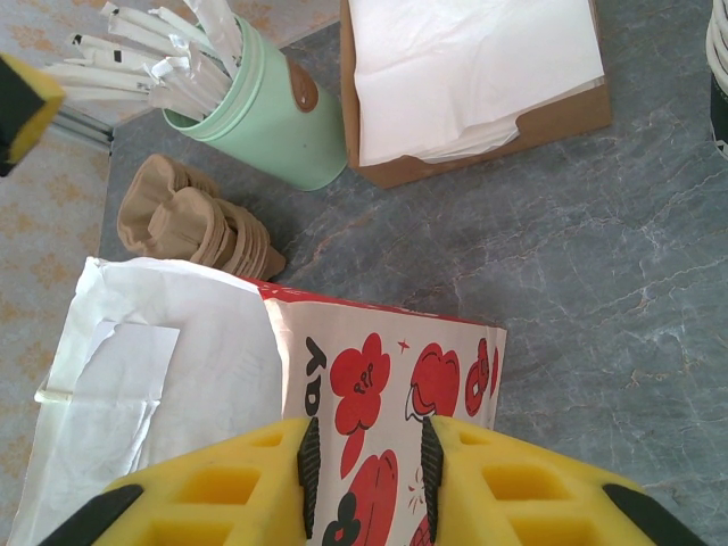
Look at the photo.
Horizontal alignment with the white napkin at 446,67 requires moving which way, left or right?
Right
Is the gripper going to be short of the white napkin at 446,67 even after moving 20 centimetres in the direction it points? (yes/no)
Yes
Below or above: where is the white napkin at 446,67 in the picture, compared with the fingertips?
Above
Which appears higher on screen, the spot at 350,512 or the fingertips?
The fingertips
